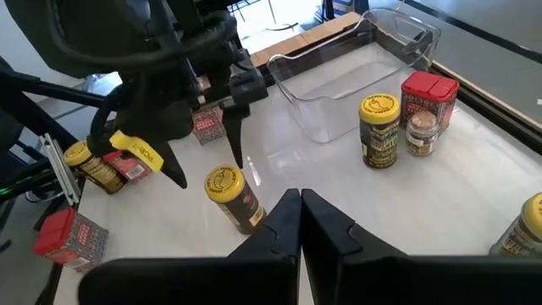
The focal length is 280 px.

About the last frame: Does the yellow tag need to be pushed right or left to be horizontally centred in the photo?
Right

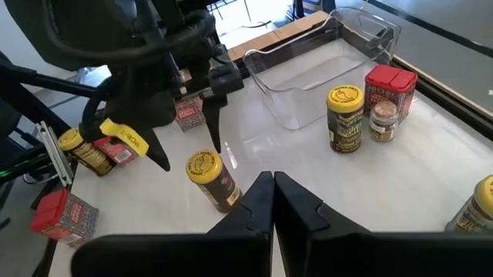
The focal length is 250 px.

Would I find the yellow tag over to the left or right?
Left

